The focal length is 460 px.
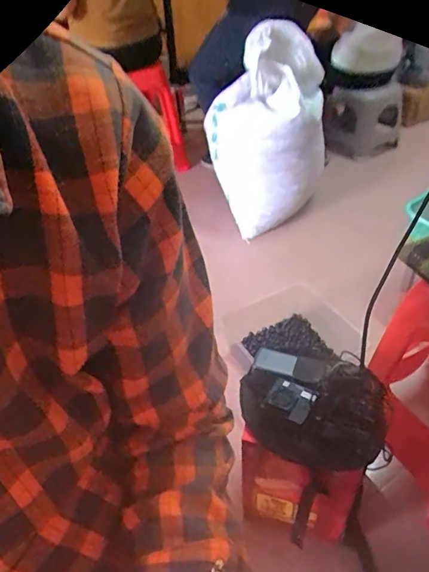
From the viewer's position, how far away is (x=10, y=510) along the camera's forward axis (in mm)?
266

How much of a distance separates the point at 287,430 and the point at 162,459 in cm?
43.5

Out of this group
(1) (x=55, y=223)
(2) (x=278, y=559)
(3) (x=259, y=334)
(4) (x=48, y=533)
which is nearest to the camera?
(1) (x=55, y=223)

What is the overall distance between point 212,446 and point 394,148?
6.296 feet

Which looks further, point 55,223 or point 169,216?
point 169,216

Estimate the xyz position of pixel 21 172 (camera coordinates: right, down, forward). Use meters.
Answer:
(-0.081, -0.048, 0.191)

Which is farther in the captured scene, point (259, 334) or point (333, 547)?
point (259, 334)

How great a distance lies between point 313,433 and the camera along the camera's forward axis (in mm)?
747

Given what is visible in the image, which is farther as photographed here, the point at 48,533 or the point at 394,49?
the point at 394,49

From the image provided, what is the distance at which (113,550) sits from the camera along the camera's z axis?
36.4 cm

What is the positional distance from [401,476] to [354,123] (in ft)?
5.785

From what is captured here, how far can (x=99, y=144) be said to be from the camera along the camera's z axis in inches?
8.04

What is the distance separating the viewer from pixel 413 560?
99.6 centimetres

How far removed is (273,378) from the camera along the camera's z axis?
2.678 feet

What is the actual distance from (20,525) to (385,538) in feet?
3.302

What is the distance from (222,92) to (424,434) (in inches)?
48.65

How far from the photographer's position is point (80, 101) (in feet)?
0.673

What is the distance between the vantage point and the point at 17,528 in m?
0.275

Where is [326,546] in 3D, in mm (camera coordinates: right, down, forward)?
(229, 532, 935)

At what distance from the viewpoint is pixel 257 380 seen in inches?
32.59

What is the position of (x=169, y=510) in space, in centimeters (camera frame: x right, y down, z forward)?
(-3.3, 16.3, 33.1)

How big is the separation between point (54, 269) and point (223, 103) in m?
1.538

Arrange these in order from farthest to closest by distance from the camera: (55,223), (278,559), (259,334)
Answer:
(259,334), (278,559), (55,223)
